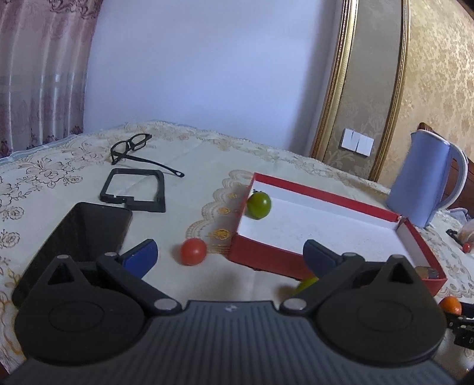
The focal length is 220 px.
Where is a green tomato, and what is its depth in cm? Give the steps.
Position in the image: (259, 203)
Opposite edges: (251, 215), (266, 194)
Span in pixels = sqrt((266 - 251)**2 + (215 - 194)**2) = 26 px
True span ~ 3.5 cm
Distance = focal length * true span / span in pixels = 220 * 3.5 / 26 = 29.6 cm
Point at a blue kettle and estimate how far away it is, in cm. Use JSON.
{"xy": [418, 187], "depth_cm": 39.0}
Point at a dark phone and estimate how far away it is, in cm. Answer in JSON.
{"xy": [91, 230], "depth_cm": 19.2}
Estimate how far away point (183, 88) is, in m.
0.937
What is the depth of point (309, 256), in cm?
12.1
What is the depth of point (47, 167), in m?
0.291
